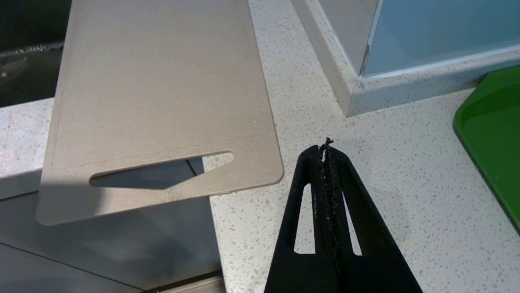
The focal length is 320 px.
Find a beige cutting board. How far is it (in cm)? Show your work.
Pixel: (160, 101)
Edges: (53, 109), (261, 70)
Size in the image = √((261 − 53)² + (109 − 70)²) = 212 px
True size ≈ 24.7 cm
Distance = focal length × true size ÷ size in the image = 320 × 24.7 ÷ 212 = 37.3 cm
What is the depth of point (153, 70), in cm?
39.7
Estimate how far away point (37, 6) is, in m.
0.664
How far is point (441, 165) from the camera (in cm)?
33.8
